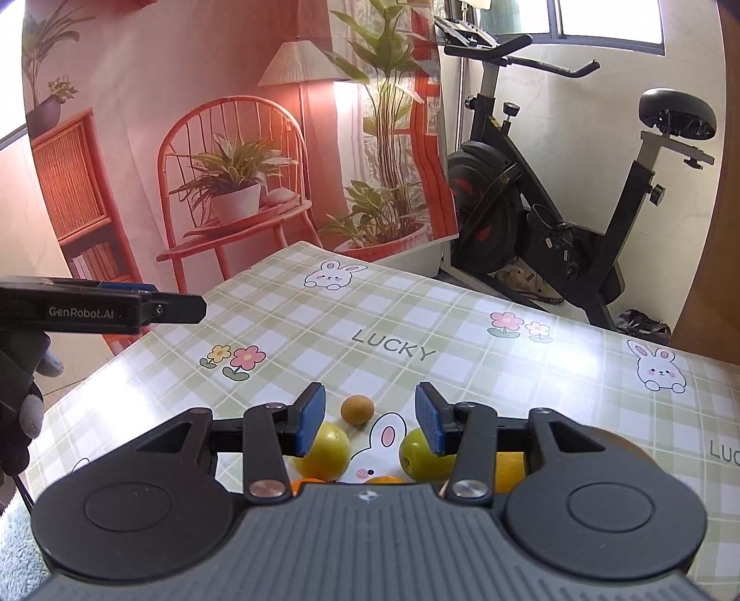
### Does the small orange-yellow round fruit seen at (358, 409) have a width larger than 0.049 m?
(A) No
(B) Yes
A

### In camera terms, the target is the small orange-yellow round fruit seen at (358, 409): what left/right, up/down and forward/back move should the yellow fruit seen at (327, 460) make to get there?
(A) 0.02 m to the right, 0.02 m down, 0.05 m forward
(B) 0.02 m to the right, 0.02 m up, 0.05 m forward
B

